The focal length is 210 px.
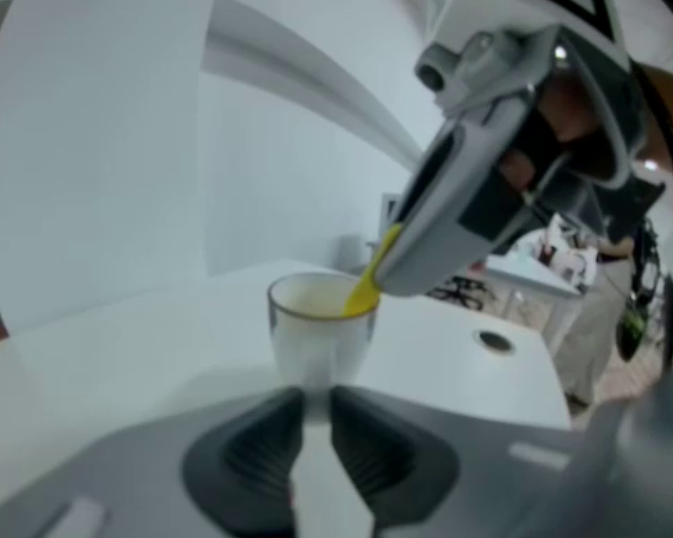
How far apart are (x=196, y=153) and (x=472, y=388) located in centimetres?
53.5

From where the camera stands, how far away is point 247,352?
7.93 inches

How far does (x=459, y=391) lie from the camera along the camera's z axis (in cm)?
16.0

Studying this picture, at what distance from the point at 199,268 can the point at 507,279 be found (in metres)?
4.17

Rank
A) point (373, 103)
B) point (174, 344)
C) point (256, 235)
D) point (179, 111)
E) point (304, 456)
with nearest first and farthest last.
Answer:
point (304, 456) < point (174, 344) < point (179, 111) < point (256, 235) < point (373, 103)

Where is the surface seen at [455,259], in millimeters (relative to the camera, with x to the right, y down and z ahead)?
(47, -4, 78)

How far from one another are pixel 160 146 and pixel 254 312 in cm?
33.8

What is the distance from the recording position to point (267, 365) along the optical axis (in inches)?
7.42

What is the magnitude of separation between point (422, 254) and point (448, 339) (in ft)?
0.70

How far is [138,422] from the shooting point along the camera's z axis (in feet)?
0.32

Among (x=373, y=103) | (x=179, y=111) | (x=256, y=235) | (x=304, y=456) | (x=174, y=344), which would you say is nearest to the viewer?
(x=304, y=456)

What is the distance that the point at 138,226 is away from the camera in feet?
0.87

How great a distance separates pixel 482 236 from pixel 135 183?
443mm

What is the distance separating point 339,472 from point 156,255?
1.365 feet

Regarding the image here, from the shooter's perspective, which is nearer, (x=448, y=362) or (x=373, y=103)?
(x=448, y=362)

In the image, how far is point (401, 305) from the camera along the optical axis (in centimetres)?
32.7

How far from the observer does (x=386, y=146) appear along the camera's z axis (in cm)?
134.2

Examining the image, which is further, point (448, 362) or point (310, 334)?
point (448, 362)

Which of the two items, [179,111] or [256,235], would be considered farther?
[256,235]

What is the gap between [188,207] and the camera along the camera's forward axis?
1.094 feet

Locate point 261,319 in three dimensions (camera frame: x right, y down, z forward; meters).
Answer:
(-0.102, 0.069, 0.267)

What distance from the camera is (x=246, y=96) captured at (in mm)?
514

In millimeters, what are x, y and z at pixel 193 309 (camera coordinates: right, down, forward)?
(-213, 60, 266)
